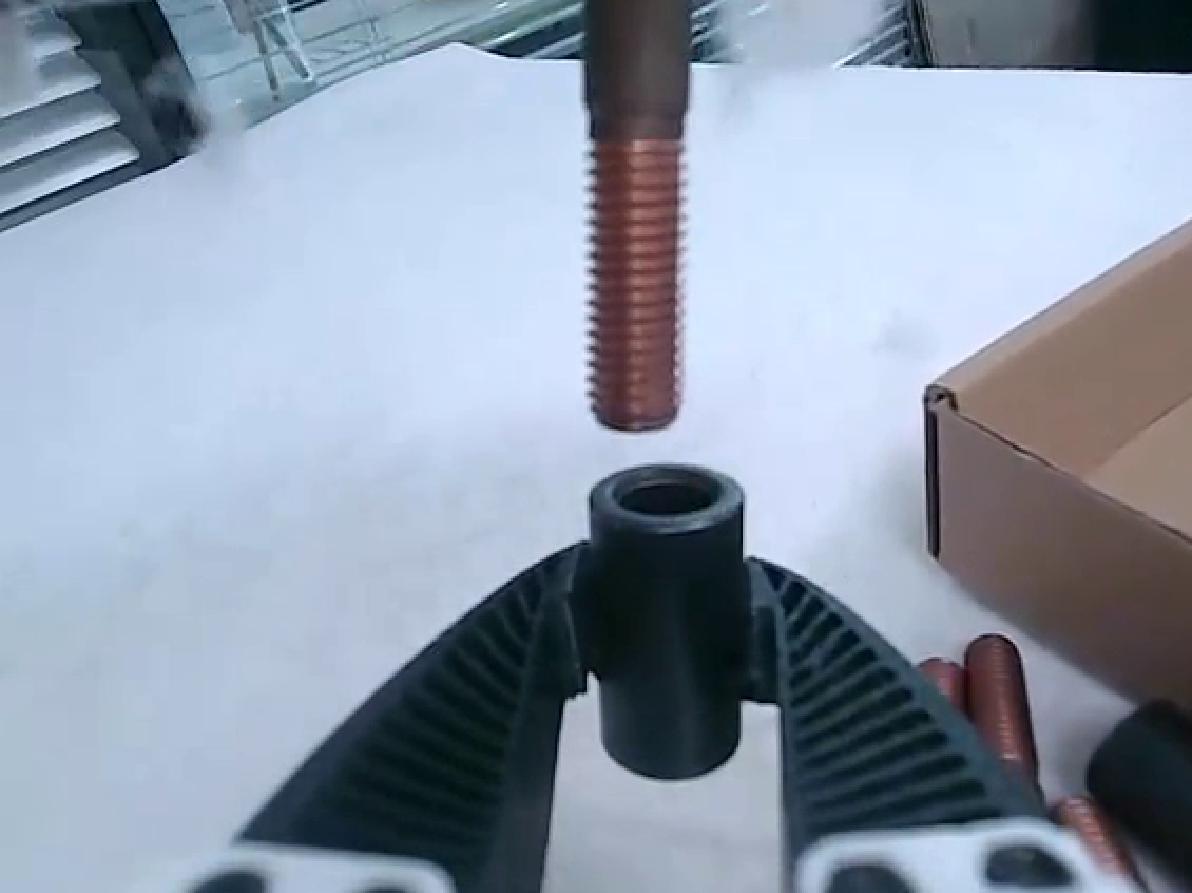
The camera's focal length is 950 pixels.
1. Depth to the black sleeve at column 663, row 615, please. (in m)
about 0.120 m
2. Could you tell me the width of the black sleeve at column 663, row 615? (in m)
about 0.023 m
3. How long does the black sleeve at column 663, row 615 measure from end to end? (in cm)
about 4.2 cm
